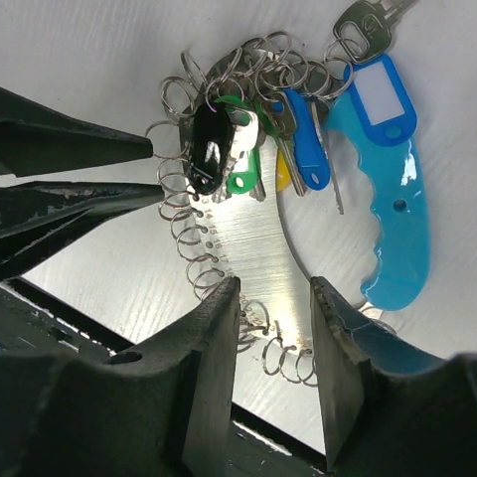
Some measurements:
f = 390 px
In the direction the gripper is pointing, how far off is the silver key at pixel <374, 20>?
3.9 inches
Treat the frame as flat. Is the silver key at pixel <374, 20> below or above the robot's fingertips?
above
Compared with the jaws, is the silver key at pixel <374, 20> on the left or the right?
right
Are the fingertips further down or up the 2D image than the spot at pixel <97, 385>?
up
